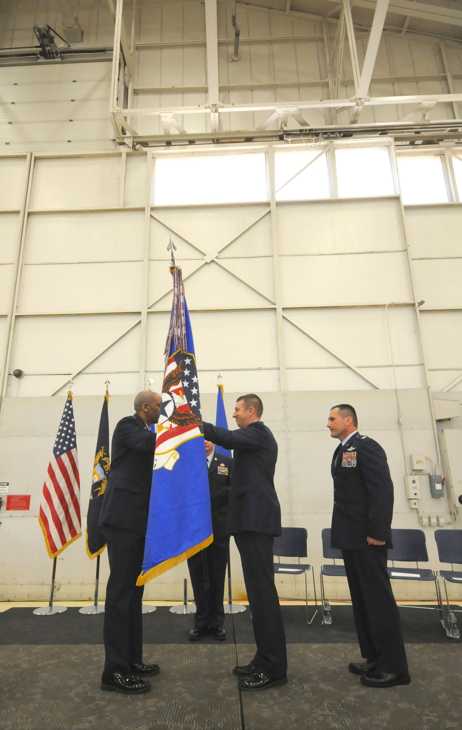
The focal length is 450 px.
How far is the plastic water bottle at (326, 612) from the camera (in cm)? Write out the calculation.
Edges: (327, 600), (326, 624)
Physical size: about 24.4 cm
Apparent size = sqrt((327 - 326)^2 + (624 - 600)^2) = 24 px
Depth = focal length * physical size / apparent size = 450 * 24.4 / 24 = 457.5 cm
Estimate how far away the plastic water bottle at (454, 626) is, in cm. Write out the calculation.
Edges: (450, 611), (455, 638)
Physical size: about 24.4 cm
Apparent size = sqrt((455 - 450)^2 + (638 - 611)^2) = 27 px
Depth = focal length * physical size / apparent size = 450 * 24.4 / 27 = 406.7 cm
